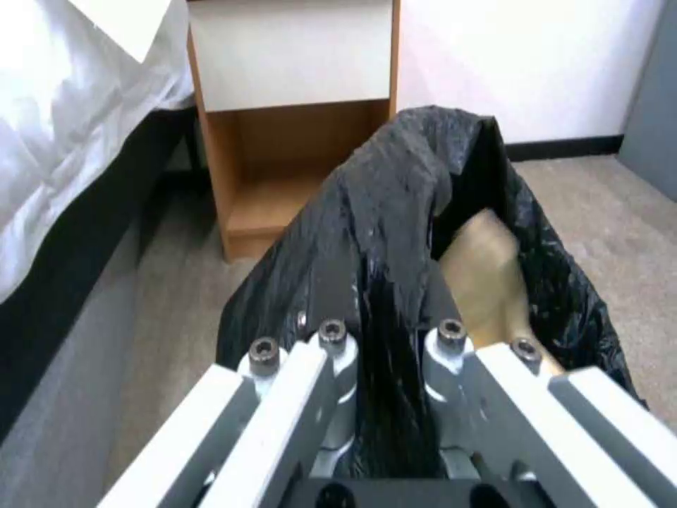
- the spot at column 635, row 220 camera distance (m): 0.89
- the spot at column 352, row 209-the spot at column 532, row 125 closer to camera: spot at column 352, row 209
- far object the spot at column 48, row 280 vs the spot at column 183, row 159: spot at column 183, row 159
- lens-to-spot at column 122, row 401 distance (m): 0.58
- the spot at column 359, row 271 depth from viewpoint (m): 0.12
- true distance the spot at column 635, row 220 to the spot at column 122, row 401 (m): 1.21
